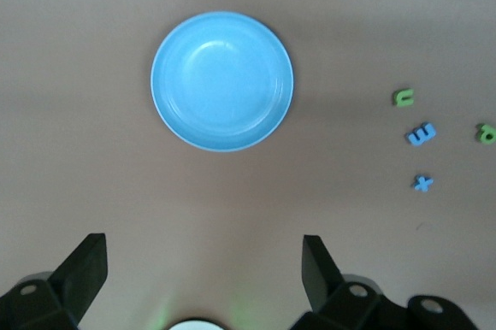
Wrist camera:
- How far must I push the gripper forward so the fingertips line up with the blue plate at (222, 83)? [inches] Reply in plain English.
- In the gripper's forward direction, the gap from the tips to the blue plate measures 13.0 in.
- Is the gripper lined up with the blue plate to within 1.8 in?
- No
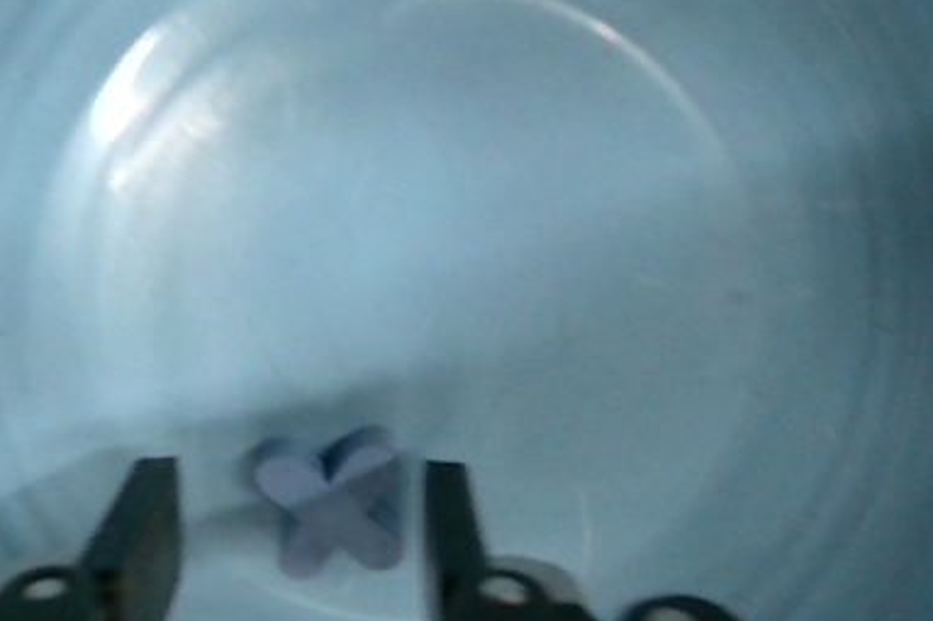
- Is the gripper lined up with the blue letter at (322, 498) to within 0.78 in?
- Yes
